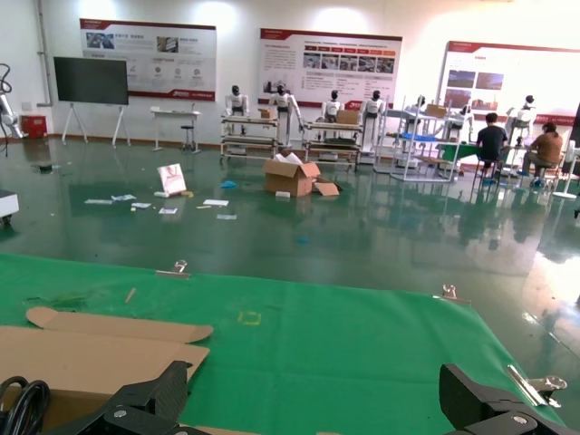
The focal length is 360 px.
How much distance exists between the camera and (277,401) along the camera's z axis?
454 mm

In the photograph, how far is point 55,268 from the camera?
752 mm

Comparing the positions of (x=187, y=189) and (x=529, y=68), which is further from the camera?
(x=529, y=68)

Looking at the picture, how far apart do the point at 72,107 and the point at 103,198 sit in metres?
4.367

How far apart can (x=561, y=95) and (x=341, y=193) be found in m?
4.839

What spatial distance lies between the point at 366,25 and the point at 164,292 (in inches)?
284.95

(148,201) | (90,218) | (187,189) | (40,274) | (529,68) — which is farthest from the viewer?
(529,68)

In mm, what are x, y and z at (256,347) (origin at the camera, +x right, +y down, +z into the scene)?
(-56, 200, 554)

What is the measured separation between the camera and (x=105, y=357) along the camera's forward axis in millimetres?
479

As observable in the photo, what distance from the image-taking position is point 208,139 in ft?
23.524

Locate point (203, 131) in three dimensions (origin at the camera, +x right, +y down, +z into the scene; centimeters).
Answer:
(-177.9, -177.0, 713.4)

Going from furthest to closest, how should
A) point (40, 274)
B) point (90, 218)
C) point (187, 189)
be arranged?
1. point (187, 189)
2. point (90, 218)
3. point (40, 274)

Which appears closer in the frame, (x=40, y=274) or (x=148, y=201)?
(x=40, y=274)

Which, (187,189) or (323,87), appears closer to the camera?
(187,189)

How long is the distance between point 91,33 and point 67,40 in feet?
1.573

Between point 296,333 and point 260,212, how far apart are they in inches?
126.23

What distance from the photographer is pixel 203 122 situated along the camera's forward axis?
7.086 meters

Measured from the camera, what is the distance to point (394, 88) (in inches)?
271.98

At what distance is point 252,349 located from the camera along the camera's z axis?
1.801 ft

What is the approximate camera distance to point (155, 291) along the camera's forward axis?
0.692 metres

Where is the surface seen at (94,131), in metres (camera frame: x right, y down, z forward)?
(-3.960, -1.767, 7.071)

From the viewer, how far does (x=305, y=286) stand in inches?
29.76

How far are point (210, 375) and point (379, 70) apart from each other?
728.5cm
